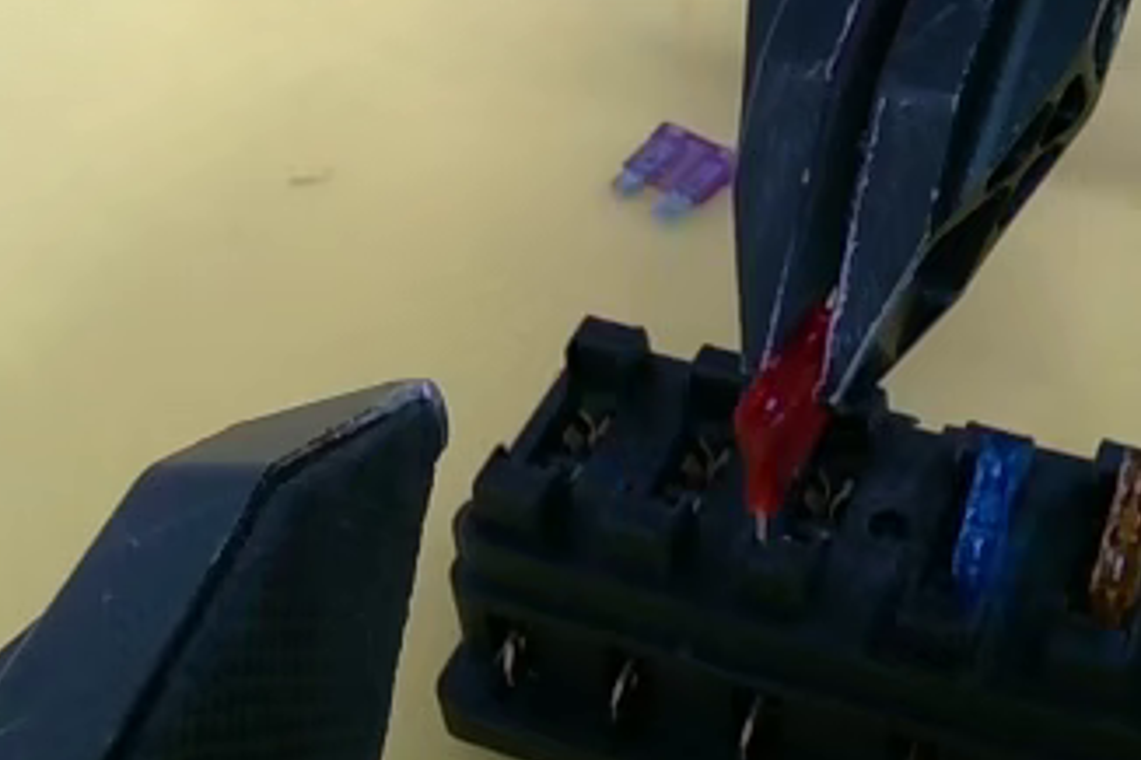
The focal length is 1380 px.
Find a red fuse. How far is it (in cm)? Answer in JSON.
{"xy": [778, 422], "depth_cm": 13.5}
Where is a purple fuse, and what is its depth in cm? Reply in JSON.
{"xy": [680, 173], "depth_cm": 24.7}
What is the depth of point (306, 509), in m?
0.078
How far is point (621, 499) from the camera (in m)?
0.148
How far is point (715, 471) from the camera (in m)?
0.154
